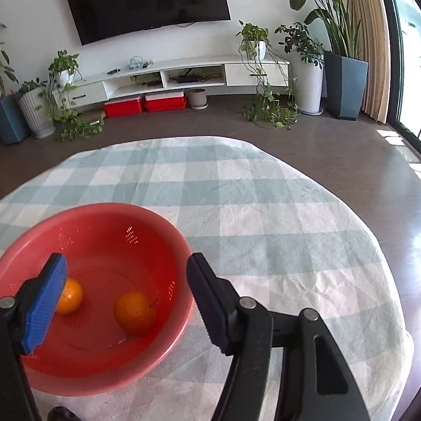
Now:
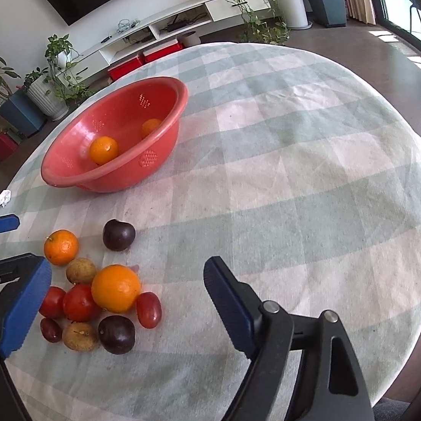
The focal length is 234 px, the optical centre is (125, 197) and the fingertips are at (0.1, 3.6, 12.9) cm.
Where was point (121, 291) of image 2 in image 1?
out of view
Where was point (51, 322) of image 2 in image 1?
out of view
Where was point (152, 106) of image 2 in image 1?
[140, 246]
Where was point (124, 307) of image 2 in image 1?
out of view
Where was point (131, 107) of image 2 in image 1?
[113, 235]
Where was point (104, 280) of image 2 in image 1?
out of view
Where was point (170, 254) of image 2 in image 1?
out of view
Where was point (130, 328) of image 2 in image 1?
out of view
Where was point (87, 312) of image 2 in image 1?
out of view
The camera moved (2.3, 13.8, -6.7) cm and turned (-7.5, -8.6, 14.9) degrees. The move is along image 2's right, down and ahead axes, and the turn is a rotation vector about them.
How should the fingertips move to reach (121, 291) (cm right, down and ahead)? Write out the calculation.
Match in image 1: out of view, so can't triangulate
Depth by eye ≈ 15.5 cm
Right of the camera ≈ -0.3 cm
Down from the camera ≈ 6.6 cm
Offset = (right, down, depth) - fingertips = (-0.3, 6.6, 15.5) - (0.1, 3.6, 12.9) = (-0.4, 3.0, 2.6) cm
If I closed now, would that point be between the fingertips? no
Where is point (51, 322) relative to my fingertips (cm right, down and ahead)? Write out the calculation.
Match in image 1: out of view, so can't triangulate
Depth by eye ≈ 18.3 cm
Right of the camera ≈ -6.8 cm
Down from the camera ≈ 11.4 cm
Offset = (right, down, depth) - fingertips = (-6.8, 11.4, 18.3) - (0.1, 3.6, 12.9) = (-6.9, 7.8, 5.4) cm
If I closed now, would that point be between the fingertips? no
